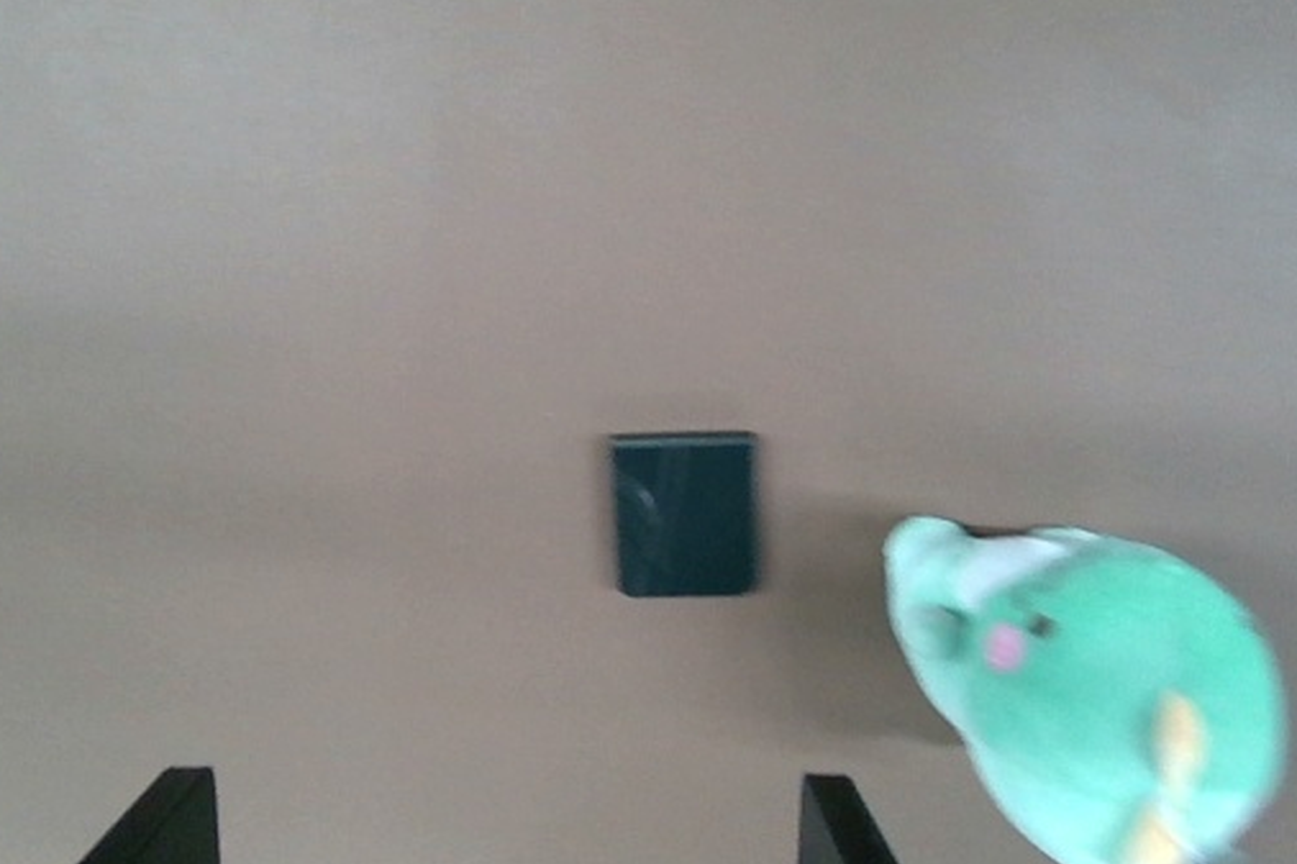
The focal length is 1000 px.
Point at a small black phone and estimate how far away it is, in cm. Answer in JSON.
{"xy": [685, 511], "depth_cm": 51.1}
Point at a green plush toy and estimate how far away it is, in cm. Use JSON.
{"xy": [1088, 706], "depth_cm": 33.4}
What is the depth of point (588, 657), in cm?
53.9
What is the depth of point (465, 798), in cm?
56.7
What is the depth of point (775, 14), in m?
0.46
